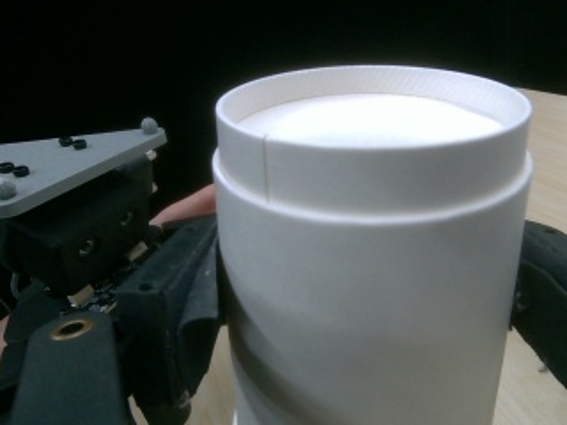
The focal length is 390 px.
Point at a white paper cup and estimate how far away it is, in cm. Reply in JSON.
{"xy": [372, 162], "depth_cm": 5.2}
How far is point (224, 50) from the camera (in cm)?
68.5
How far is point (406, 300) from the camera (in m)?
0.061
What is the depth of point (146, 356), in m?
0.066
